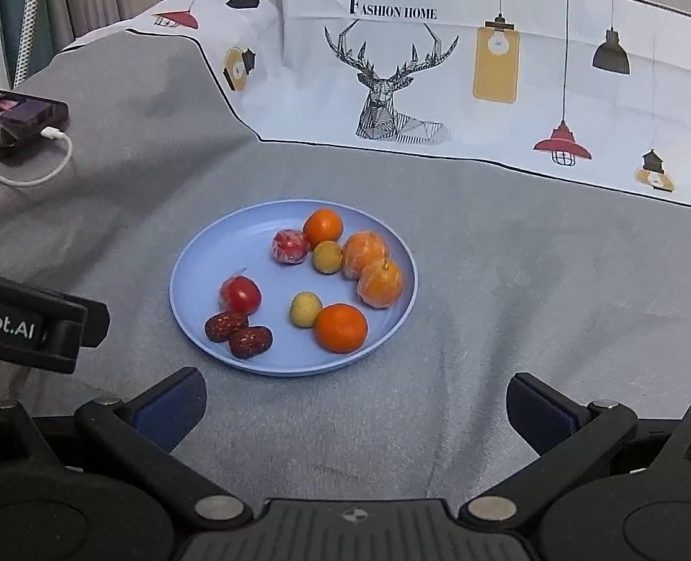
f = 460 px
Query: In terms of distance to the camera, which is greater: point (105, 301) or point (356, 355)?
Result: Point (105, 301).
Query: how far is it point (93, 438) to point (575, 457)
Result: 87mm.
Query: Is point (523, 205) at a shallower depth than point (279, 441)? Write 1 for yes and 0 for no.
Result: 0
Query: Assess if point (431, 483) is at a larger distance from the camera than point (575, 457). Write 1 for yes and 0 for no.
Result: 1
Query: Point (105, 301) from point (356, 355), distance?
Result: 219mm.
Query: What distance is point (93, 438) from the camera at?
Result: 74mm.
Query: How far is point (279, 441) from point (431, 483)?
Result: 99mm.
